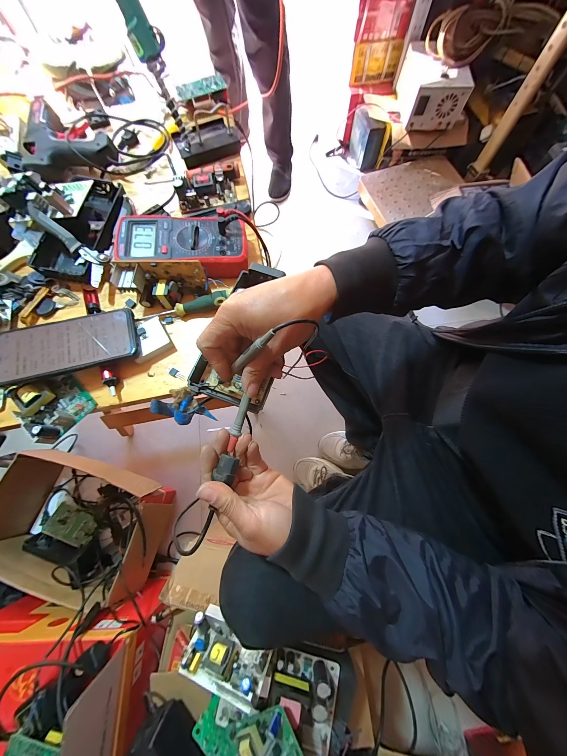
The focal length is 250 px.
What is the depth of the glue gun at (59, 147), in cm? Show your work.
Endpoints: (22, 157), (118, 157)
Actual span: about 17.5 cm
Span in pixels = 118 - 22 = 96 px
Distance from the camera = focal length * actual span / span in pixels = 250 * 17.5 / 96 = 45.6 cm
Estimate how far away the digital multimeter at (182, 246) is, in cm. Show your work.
Endpoints: (113, 245), (248, 249)
Actual span: about 20.0 cm
Span in pixels = sqrt((248 - 113)^2 + (249 - 245)^2) = 135 px
Distance from the camera = focal length * actual span / span in pixels = 250 * 20.0 / 135 = 37.0 cm
